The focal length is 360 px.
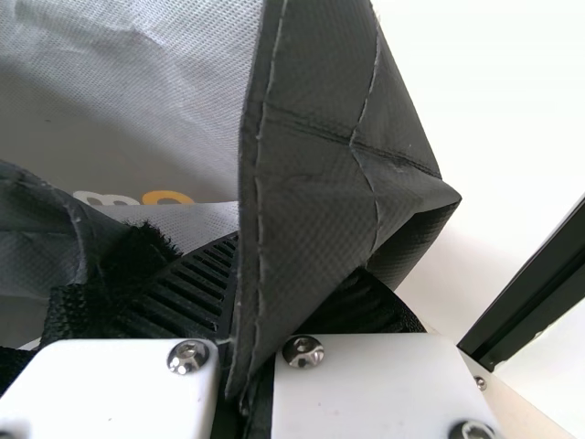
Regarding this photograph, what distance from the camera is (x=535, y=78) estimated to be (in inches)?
8.41

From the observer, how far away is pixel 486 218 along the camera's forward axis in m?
0.285

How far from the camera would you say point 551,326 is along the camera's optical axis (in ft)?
0.960

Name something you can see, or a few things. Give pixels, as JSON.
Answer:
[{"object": "gray bag", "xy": [319, 175]}]

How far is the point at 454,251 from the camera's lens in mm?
327

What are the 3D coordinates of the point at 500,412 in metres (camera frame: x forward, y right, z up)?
(0.347, 0.203, -0.190)

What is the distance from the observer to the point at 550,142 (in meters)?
0.225

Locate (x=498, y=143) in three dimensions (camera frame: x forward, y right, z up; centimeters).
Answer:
(24.9, 14.4, 5.3)

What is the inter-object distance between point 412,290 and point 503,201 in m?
0.160

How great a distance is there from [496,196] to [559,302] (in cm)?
9.7

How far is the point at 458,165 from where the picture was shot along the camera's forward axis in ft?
0.920

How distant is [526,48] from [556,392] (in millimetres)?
301

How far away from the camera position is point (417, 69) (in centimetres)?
26.5

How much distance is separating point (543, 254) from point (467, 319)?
0.390 ft

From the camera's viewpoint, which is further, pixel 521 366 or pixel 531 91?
pixel 521 366

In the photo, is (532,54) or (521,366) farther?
(521,366)

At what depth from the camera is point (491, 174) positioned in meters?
0.264

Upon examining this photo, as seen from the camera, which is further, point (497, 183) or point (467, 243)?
point (467, 243)
